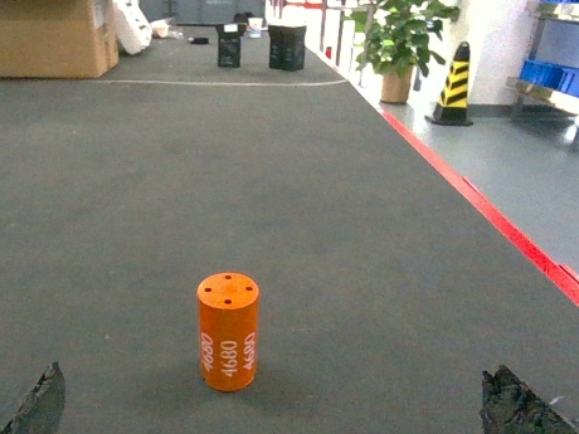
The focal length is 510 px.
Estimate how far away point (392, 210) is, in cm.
67.2
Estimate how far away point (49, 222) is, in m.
0.633
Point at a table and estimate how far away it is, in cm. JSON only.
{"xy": [190, 183], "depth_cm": 75.5}
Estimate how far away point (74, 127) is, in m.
1.008
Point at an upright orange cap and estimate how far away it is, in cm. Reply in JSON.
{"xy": [228, 331], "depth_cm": 34.8}
